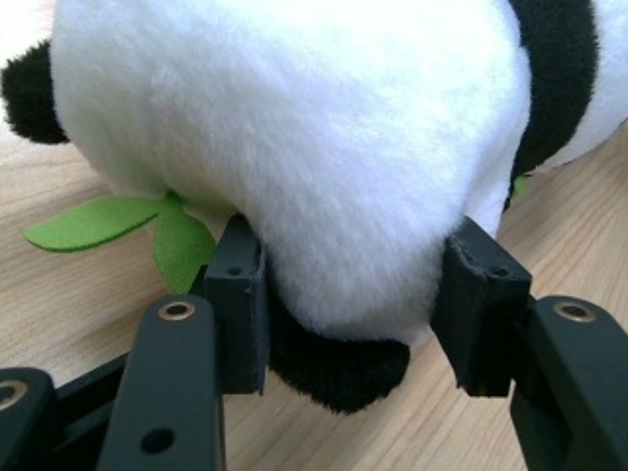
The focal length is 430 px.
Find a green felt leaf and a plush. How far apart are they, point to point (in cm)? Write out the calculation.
Green felt leaf: pixel (183, 242), depth ≈ 10.6 cm
Plush: pixel (346, 120), depth ≈ 7.8 cm
Gap in the image plane ≈ 4.4 cm
Depth gap = 10.6 - 7.8 = 2.8 cm
Total distance = √(gap in the image plane² + depth gap²) = √(4.4² + 2.8²) = 5.2 cm
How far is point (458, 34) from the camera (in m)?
0.08
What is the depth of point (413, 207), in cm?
8.1
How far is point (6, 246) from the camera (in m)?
0.14
